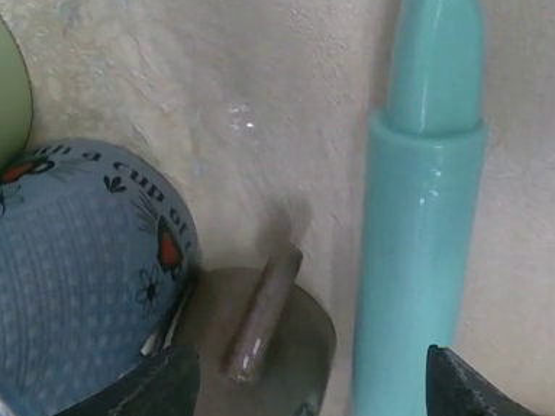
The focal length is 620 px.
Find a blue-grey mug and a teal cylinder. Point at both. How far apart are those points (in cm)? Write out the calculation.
Blue-grey mug: at (39, 299), depth ≈ 15.5 cm
Teal cylinder: at (428, 129), depth ≈ 15.3 cm
Offset across the image ≈ 10.5 cm
Depth offset = 15.5 − 15.3 = 0.2 cm
Straight-line distance = √(offset across the image² + depth offset²) = √(10.5² + 0.2²) = 10.5 cm
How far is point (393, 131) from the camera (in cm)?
15.7
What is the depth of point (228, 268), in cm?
22.3
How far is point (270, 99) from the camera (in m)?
0.184
